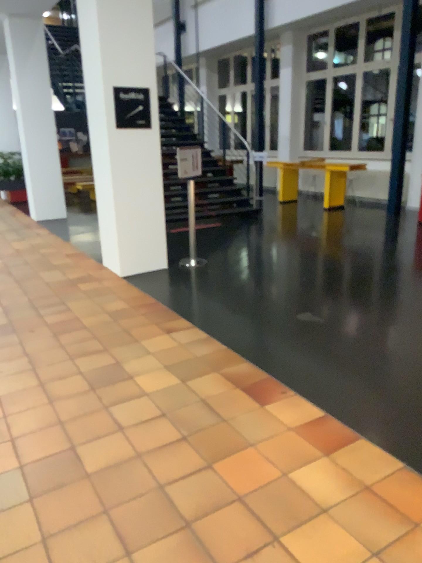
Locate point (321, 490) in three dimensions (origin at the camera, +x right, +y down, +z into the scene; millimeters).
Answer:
(474, 920, 1963)

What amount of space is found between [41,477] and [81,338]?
155 centimetres

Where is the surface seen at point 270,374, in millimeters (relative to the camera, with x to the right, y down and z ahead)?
(389, 637, 2965)

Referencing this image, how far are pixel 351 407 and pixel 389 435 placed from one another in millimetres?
293

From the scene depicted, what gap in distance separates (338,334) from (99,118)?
3321mm

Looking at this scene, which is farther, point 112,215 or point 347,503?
point 112,215

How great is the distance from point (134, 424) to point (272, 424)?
2.44 feet

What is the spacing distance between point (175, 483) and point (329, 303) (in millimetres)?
2547

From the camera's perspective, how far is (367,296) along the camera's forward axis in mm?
4301

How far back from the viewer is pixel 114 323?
12.6ft

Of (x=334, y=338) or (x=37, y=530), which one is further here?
(x=334, y=338)

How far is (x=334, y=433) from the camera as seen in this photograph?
235cm

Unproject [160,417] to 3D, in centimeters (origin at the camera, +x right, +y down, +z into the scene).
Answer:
(-27, 78, 253)

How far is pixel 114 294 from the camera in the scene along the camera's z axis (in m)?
4.54

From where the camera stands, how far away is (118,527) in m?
1.81

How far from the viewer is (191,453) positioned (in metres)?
2.23

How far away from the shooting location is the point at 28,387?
2895 millimetres

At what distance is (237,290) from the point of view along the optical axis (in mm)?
4586

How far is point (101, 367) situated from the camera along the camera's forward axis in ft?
10.2

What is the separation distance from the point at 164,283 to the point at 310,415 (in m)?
2.73

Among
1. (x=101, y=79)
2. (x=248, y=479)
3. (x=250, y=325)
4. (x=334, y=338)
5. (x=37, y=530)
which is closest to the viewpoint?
(x=37, y=530)

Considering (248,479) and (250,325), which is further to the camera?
(250,325)

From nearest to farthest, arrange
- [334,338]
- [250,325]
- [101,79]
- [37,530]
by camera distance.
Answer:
[37,530], [334,338], [250,325], [101,79]
